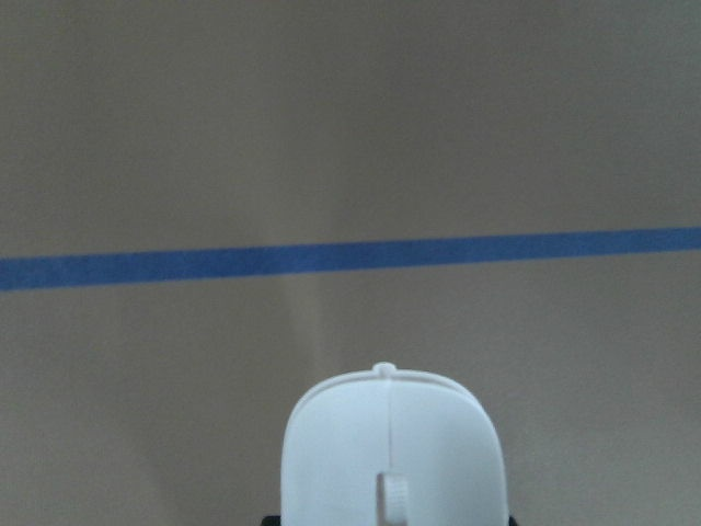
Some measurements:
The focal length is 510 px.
1. Farther one, pixel [640, 510] or pixel [491, 192]? Reply in plain English.
Pixel [640, 510] lies farther out.
2. Answer this for the image: pixel [138, 71] closer to the camera than pixel [473, 382]? Return a boolean.
true
3. Which sits further from the lens, pixel [280, 452] or pixel [126, 140]? Reply in plain English.
I'd go with pixel [280, 452].
4. I want to know how far pixel [222, 255] is from the camera. (Unit: centimetres) Reply in plain English.
Estimated at 17.9 centimetres.
